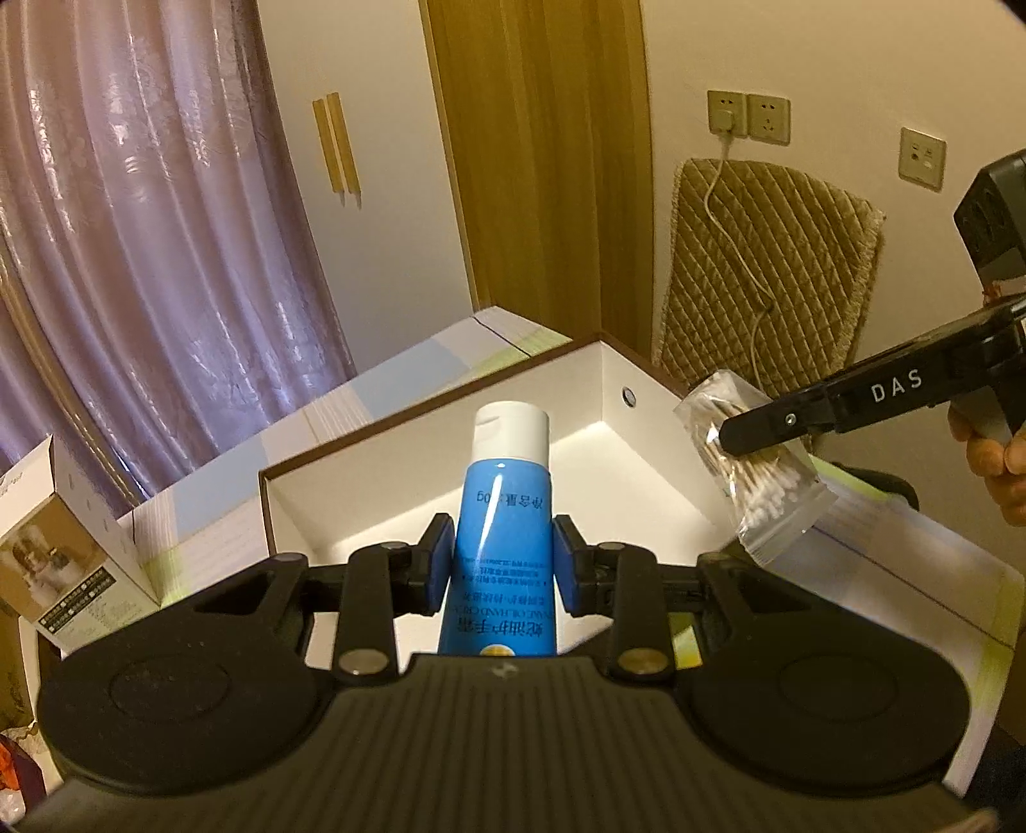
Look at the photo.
Operator: Considering only the vertical axis of the image, is the blue hand-cream tube down or up from the white cap at (507, 429)?
Robot: Down.
Operator: width of the white cap at (507, 429) more than 0.4in? True or false?
Robot: True.
